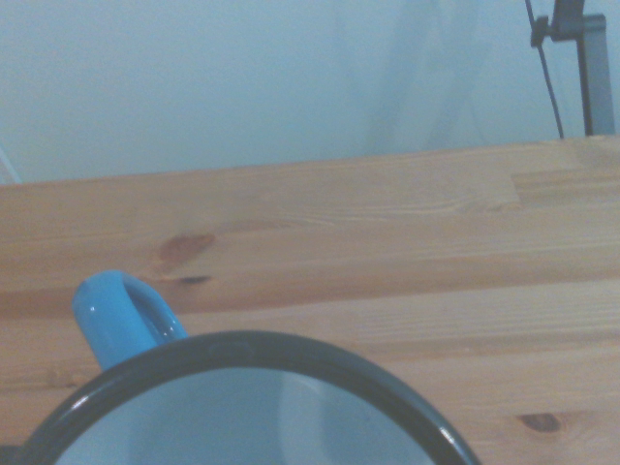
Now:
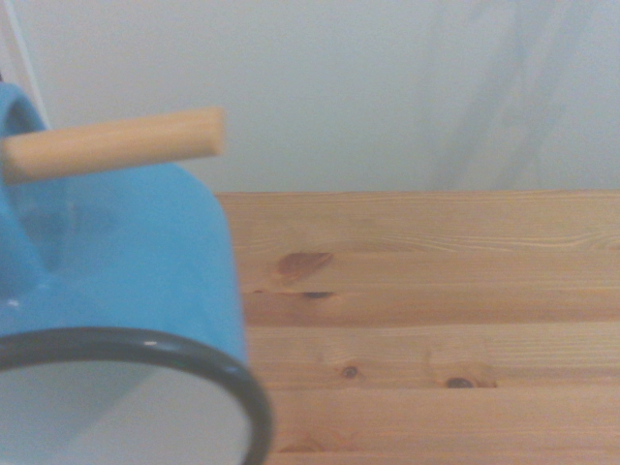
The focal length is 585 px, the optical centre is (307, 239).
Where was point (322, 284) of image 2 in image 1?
[201, 268]
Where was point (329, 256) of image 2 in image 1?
[212, 238]
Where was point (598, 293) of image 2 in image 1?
[469, 259]
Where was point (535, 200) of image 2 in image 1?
[424, 162]
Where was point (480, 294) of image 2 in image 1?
[353, 269]
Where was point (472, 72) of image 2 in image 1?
[388, 18]
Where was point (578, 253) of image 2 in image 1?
[458, 218]
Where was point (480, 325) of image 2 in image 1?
[349, 300]
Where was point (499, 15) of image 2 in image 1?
out of view
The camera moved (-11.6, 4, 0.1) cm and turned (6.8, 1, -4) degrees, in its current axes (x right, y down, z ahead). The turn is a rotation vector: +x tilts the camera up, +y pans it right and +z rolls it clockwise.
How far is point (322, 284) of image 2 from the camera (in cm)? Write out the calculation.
Match in image 1: (201, 268)
Lens distortion: small
With the camera's turn undone = (201, 268) rotated by (-6.8, -1, 4) degrees = (185, 331)
Disparity in x = 185 - 322 = -137 px
Pixels from centre = 185 - 307 = -122 px
Depth = (focal length × move right - pixels from centre × move ahead) / disparity = (585 × (-11.6) - (-122) × 0.1) / (-137) = (-6786 - (-12.2)) / (-137) = -6773.8 / (-137) = 49.4 cm
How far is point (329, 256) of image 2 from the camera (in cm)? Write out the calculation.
Match in image 1: (212, 238)
Lens distortion: small
With the camera's turn undone = (212, 238) rotated by (-6.8, -1, 4) degrees = (199, 301)
Disparity in x = 199 - 329 = -130 px
Pixels from centre = 199 - 307 = -108 px
Depth = (focal length × move right - pixels from centre × move ahead) / disparity = (585 × (-11.6) - (-108) × 0.1) / (-130) = (-6786 - (-10.8)) / (-130) = -6775.2 / (-130) = 52.1 cm
